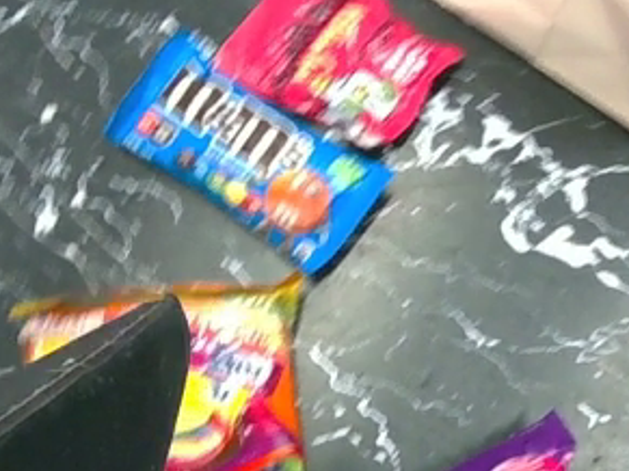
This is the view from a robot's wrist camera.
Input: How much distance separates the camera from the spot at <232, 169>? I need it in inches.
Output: About 17 inches.
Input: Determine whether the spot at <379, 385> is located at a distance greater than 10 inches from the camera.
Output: Yes.
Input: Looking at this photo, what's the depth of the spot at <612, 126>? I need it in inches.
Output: About 17 inches.
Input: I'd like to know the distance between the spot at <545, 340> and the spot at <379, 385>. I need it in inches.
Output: About 3 inches.
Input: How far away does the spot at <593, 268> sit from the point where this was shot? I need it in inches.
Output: About 16 inches.
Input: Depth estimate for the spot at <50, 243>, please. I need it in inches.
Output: About 17 inches.
